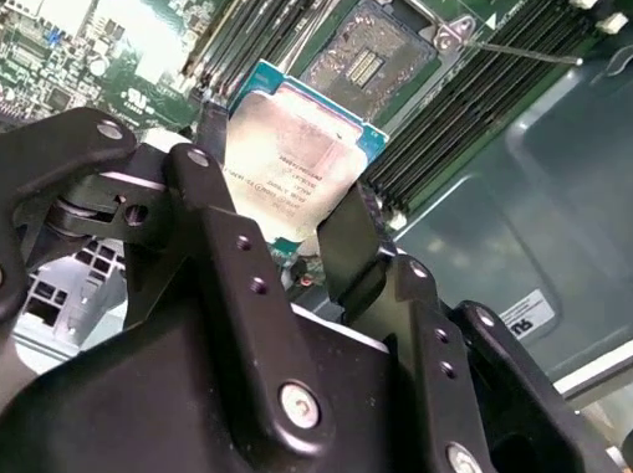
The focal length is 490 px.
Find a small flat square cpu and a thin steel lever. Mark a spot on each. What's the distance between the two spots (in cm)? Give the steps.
Small flat square cpu: pixel (299, 166), depth ≈ 15.0 cm
Thin steel lever: pixel (527, 54), depth ≈ 25.2 cm
Gap across the image ≈ 14.5 cm
Depth gap = 25.2 − 15.0 = 10.2 cm
Distance = √(gap across the image² + depth gap²) = √(14.5² + 10.2²) = 17.7 cm
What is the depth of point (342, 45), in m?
0.26
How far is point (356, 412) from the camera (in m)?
0.08
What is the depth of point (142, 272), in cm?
11.0
